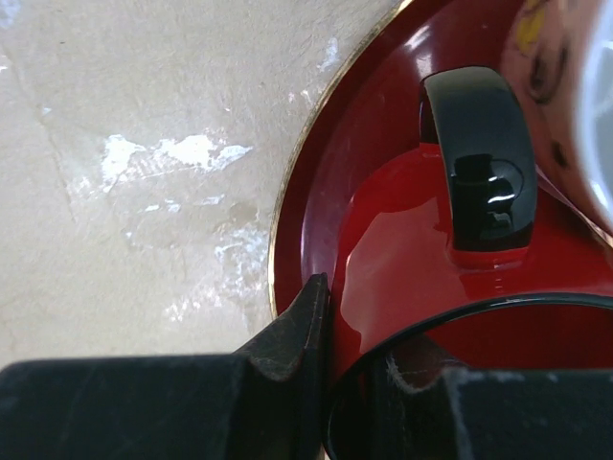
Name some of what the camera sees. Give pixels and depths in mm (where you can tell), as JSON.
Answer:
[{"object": "glossy red mug", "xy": [417, 241], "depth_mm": 96}, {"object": "red plate", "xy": [310, 212], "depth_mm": 187}, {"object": "printed mug", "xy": [534, 49]}]

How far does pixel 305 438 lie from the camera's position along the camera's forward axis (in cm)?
6.6

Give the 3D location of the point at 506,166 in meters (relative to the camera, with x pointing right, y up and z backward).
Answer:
(0.038, 0.012, -0.076)

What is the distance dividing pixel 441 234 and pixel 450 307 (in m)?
0.02

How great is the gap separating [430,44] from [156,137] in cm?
12.4

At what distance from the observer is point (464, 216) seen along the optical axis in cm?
7.8

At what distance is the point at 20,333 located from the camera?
25.4 centimetres

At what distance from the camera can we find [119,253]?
0.22 meters

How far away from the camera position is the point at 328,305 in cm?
11.3

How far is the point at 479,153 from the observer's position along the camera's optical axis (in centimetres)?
7.6

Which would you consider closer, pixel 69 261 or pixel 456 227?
pixel 456 227

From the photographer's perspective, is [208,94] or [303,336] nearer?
[303,336]

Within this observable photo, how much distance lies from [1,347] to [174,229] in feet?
0.46

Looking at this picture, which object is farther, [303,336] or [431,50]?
[431,50]

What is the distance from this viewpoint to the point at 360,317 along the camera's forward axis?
0.09 metres

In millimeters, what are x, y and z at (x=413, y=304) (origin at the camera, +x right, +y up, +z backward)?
(22, -15, -82)

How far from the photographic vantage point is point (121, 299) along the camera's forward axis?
9.21 inches

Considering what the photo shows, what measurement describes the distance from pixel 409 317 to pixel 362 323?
1.2 centimetres
